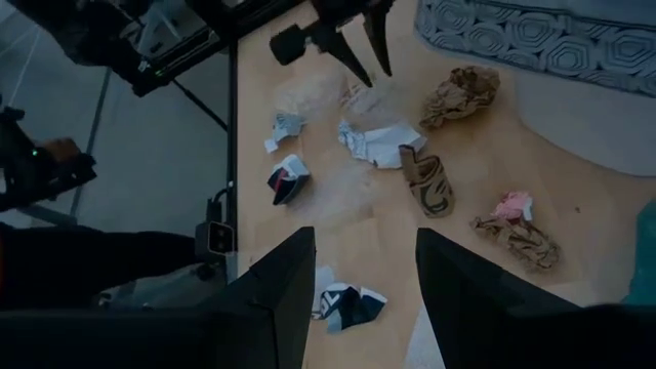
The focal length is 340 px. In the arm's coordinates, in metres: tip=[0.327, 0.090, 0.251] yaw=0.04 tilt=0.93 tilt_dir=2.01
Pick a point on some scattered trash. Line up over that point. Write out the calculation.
Scattered trash: at (465, 93)
Where the gripper would land: (467, 315)
Gap right in the picture ≈ 0.043 m
Gap up in the picture ≈ 0.217 m
Picture right, in the arm's axes = (cos(yaw), sin(yaw)) = (cos(0.04), sin(0.04)) = (0.999, 0.040)
Picture up, in the arm's axes = (-sin(yaw), cos(yaw)) = (-0.040, 0.999)
Move = gap right × picture right + gap up × picture up = 0.043 × (0.999, 0.040) + 0.217 × (-0.040, 0.999) = (0.034, 0.219) m
Goal = tip + move = (0.327, 0.090) + (0.034, 0.219) = (0.361, 0.309) m
Distance to move = √(0.034² + 0.219²) = 0.222 m
Lined up before moving (within 0.02 m)? 0.222 ≥ 0.02, so no
